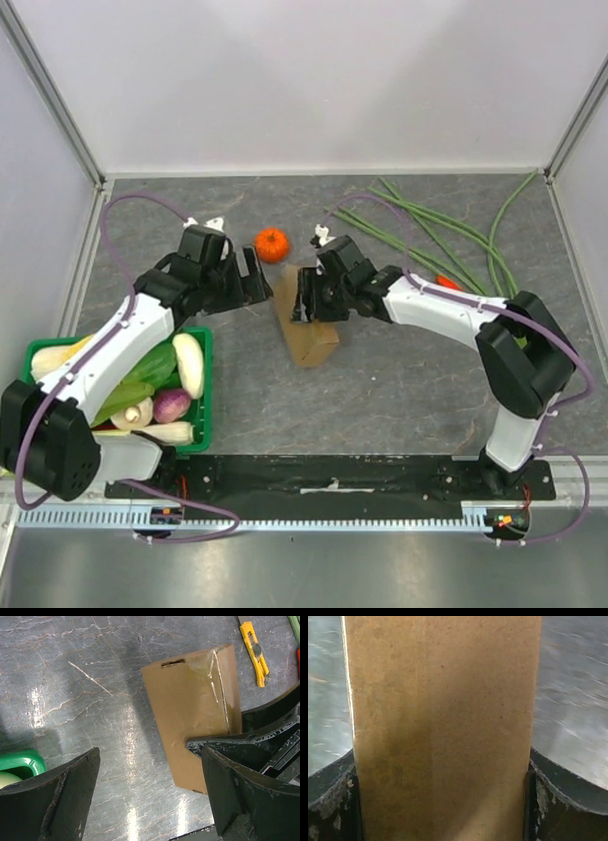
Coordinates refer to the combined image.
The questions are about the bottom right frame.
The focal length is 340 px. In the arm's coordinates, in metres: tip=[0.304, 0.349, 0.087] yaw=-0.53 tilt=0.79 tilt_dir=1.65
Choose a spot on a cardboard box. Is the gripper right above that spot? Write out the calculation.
Cardboard box: pixel (442, 661)
Going straight down, the gripper lands at: (499, 698)
Error right in the picture ≈ 0.029 m (measured parallel to the ground, though from here the point appears left of the landing spot)
Error up in the picture ≈ 0.042 m
Picture right, in the arm's axes = (cos(yaw), sin(yaw)) = (cos(-0.53), sin(-0.53)) = (0.863, -0.506)
Picture up, in the arm's axes = (-sin(yaw), cos(yaw)) = (0.506, 0.863)
Move = error right × picture right + error up × picture up = 0.029 × (0.863, -0.506) + 0.042 × (0.506, 0.863) = (0.046, 0.022) m
Goal = tip + move = (0.304, 0.349) + (0.046, 0.022) = (0.350, 0.371) m
Length of the move = √(0.046² + 0.022²) = 0.051 m
Lined up (within 0.02 m)? 0.051 ≥ 0.02, so no
